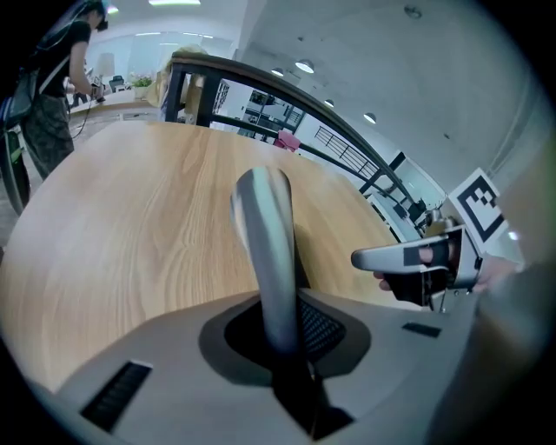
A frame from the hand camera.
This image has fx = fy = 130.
Seen from the camera, the spot at [337, 149] lies at a depth of 215.9 in.
Measured in 3D, the distance from the spot at [398, 195] to the spot at [337, 149] is 135.7 in.
As for the spot at [170, 248] and the spot at [356, 168], the farther away is the spot at [356, 168].
Looking at the spot at [201, 161] and the spot at [171, 268], the one further back is the spot at [201, 161].
In the real scene, the spot at [170, 248] and the spot at [201, 161] are separated by 8.0 in, point to point.
The actual distance between the spot at [356, 168] and the spot at [171, 268] is close to 249.4 in.
Between the spot at [398, 195] and the spot at [217, 277], the one lying at greater depth is the spot at [398, 195].
